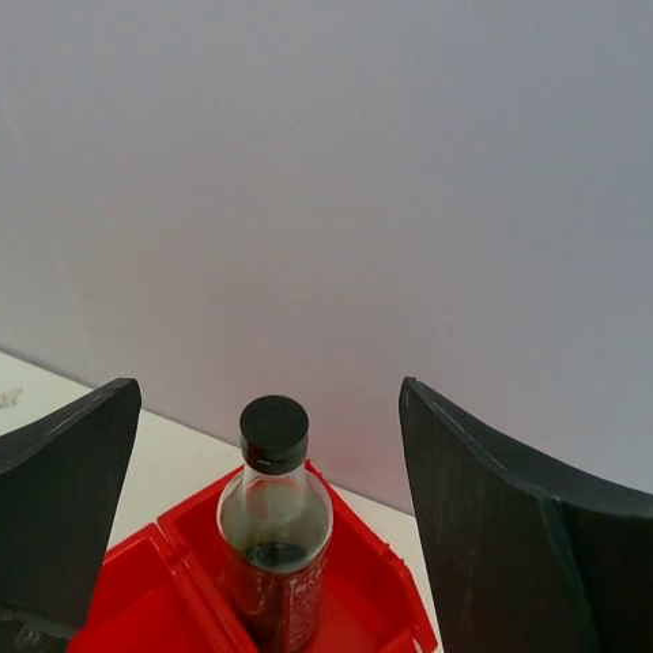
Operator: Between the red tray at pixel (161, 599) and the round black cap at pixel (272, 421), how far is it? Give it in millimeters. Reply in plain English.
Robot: From the round black cap at pixel (272, 421) to the red tray at pixel (161, 599) it is 259 millimeters.
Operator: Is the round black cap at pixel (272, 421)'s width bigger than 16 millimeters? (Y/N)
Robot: Y
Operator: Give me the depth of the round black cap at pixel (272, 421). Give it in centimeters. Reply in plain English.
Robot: Seen from the camera, the round black cap at pixel (272, 421) lies at a depth of 25.5 centimeters.
